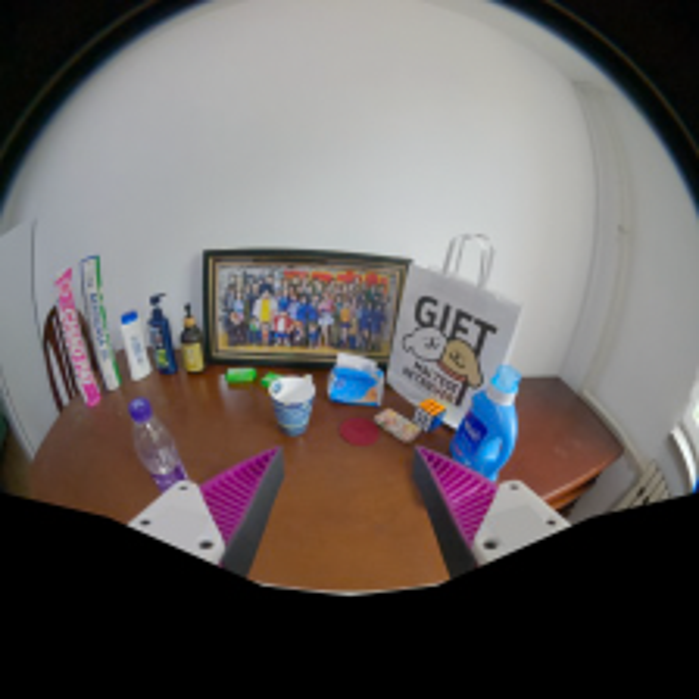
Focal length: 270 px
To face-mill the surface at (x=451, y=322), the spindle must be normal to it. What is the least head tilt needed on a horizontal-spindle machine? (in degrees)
0°

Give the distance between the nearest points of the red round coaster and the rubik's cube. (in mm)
91 millimeters

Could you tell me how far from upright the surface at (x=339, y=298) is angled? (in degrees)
12°

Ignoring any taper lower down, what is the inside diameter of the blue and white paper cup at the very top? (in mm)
85 millimeters

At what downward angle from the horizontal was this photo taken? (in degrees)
27°

